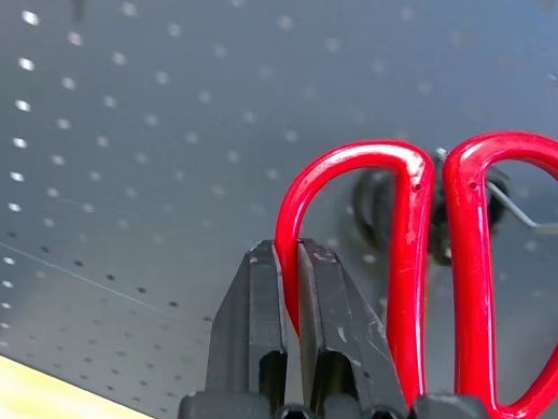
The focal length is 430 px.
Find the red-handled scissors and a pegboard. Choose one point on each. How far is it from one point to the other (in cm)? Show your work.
Red-handled scissors: pixel (468, 164), depth ≈ 10.4 cm
Pegboard: pixel (113, 139), depth ≈ 24.0 cm
Gap across the image ≈ 13.7 cm
Depth gap = 24.0 - 10.4 = 13.6 cm
Straight-line distance = √(gap across the image² + depth gap²) = √(13.7² + 13.6²) = 19.3 cm
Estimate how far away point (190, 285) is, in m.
0.285
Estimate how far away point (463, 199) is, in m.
0.103
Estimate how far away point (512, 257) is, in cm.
23.6
